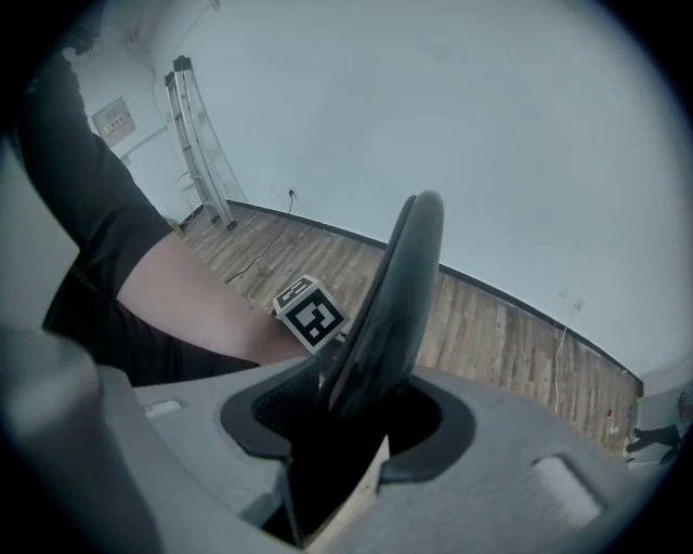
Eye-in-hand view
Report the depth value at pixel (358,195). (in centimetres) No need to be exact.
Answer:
104 cm.
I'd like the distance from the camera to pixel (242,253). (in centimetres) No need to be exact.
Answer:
142 cm.
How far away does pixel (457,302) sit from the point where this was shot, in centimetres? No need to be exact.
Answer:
105 cm.
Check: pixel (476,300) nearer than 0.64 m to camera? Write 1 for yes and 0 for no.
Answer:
0
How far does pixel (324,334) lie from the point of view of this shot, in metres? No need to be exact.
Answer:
0.20 m.
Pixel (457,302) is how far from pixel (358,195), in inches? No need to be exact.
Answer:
41 in.
